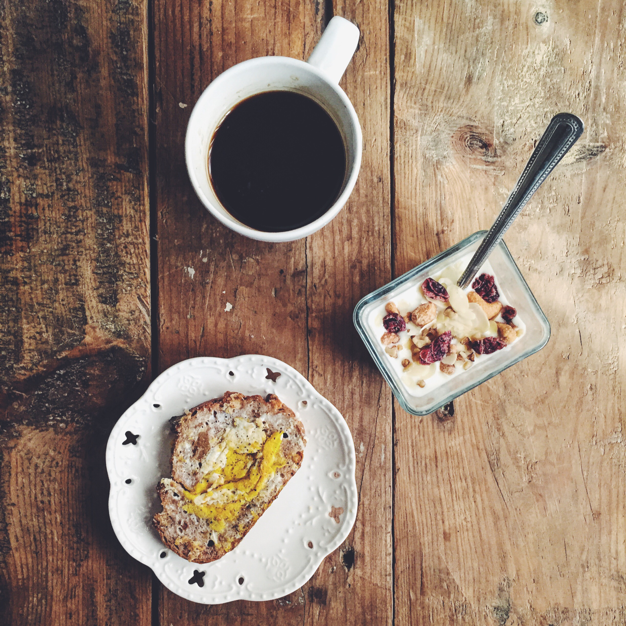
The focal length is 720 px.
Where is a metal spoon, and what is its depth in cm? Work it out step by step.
Pixel: (528, 183)
Edge pixels: (459, 286), (573, 114)
Size in pixels = √((573 − 459)² + (286 − 114)²) = 206 px
True size ≈ 9.3 cm
Depth = focal length × true size / size in pixels = 720 × 9.3 / 206 = 32.5 cm
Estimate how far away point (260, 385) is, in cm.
44.0
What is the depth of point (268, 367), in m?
0.44
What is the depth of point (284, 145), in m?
0.40
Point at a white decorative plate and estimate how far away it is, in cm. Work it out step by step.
Pixel: (285, 519)
Edge pixels: (117, 422), (343, 540)
Size in pixels = √((343 − 117)² + (540 − 422)²) = 255 px
True size ≈ 15.6 cm
Depth = focal length × true size / size in pixels = 720 × 15.6 / 255 = 44.0 cm
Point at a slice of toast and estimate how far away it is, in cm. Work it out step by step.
Pixel: (226, 472)
Edge pixels: (175, 551), (275, 396)
Size in pixels = √((275 − 175)² + (551 − 396)²) = 184 px
True size ≈ 11.1 cm
Depth = focal length × true size / size in pixels = 720 × 11.1 / 184 = 43.4 cm
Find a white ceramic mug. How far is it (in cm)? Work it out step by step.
Pixel: (269, 80)
Edge pixels: (203, 203), (357, 28)
Size in pixels = √((357 − 203)² + (203 − 28)²) = 233 px
True size ≈ 12.4 cm
Depth = focal length × true size / size in pixels = 720 × 12.4 / 233 = 38.3 cm
